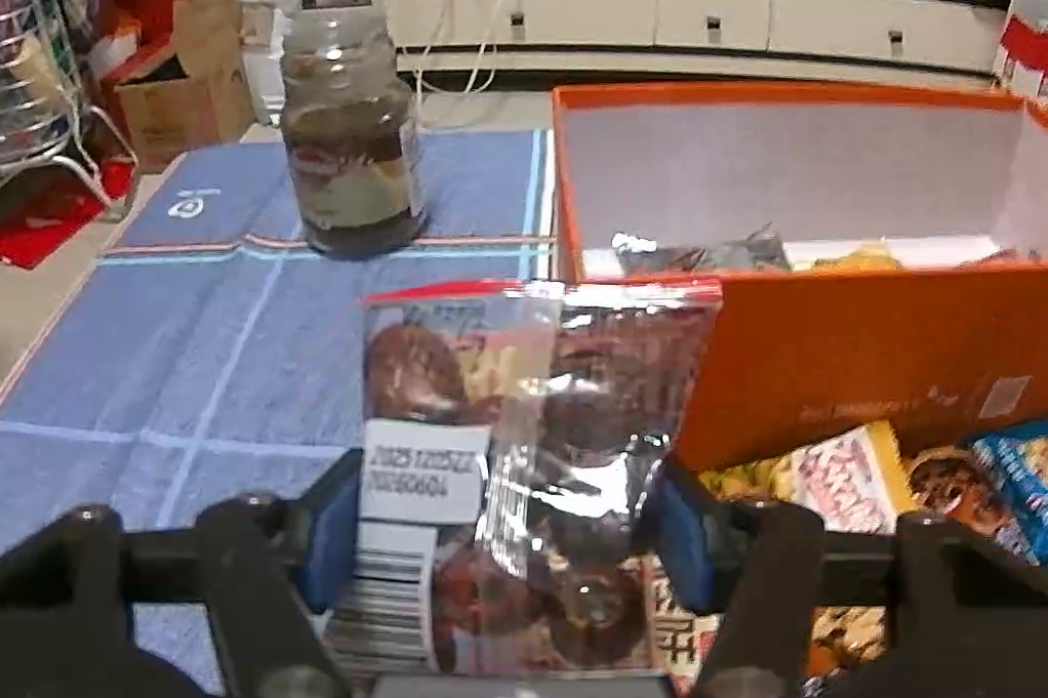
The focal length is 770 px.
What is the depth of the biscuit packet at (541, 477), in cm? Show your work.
True size ≈ 4.9 cm
Opposite edges: (364, 455), (650, 491)
Apparent size = sqrt((650 - 364)^2 + (491 - 455)^2) = 288 px
Depth = focal length * true size / apparent size = 770 * 4.9 / 288 = 13.1 cm
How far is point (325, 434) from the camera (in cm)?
33.4
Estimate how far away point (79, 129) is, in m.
1.241
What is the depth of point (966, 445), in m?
0.292
